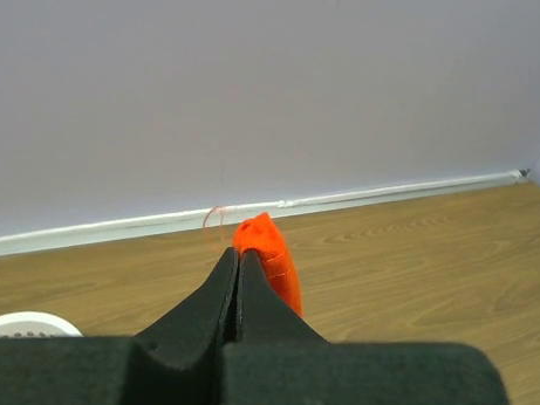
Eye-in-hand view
Is the spot at (377, 42) farther from the camera than the spot at (444, 137)? Answer yes or no. No.
What's the depth to the spot at (445, 43)? Measure in mm. Digits only. 682
Quick check: how far is the spot at (484, 321) from the spot at (445, 43)? Measure in mm. Digits only. 405
I'm checking: the spot at (484, 321) further than 800 mm from the camera? Answer yes or no. No.
What is the Euclidean distance between the spot at (395, 246) and the spot at (282, 109)? Measure in mm. Digits only. 281
What depth would a depth sensor at the camera report for the spot at (395, 246)? Measure in mm. Digits only. 732
What is the distance between the camera and the spot at (337, 277)? Measure in mm. Digits only. 665
Distance of the spot at (282, 109) from the lens? Measure in mm. Digits only. 663
